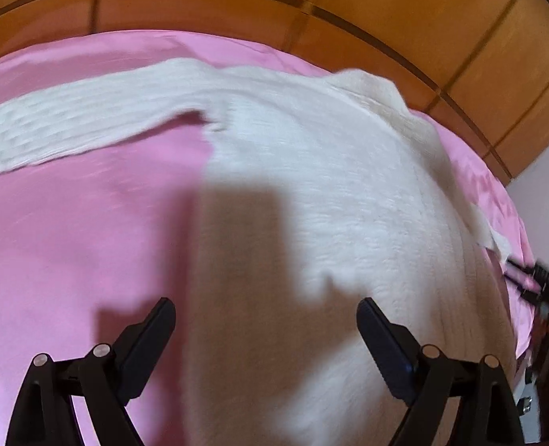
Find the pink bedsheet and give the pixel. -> [66, 248]
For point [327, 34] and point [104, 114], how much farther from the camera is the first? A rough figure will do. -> 194 millimetres.
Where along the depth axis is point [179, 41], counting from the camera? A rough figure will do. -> 295 millimetres.
